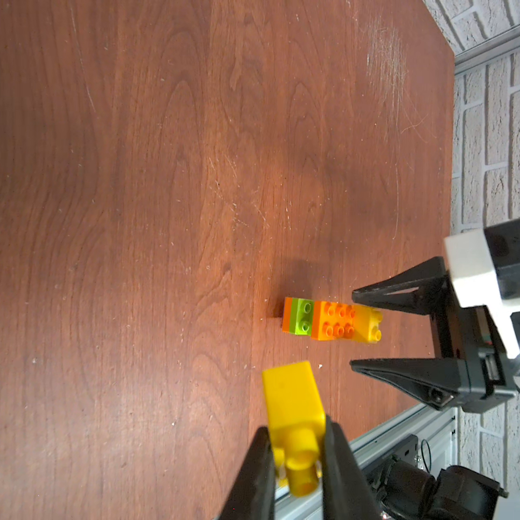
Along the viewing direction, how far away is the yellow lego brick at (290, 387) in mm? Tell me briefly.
I'd say 81 mm.
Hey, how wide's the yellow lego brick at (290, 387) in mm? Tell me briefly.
roughly 14 mm
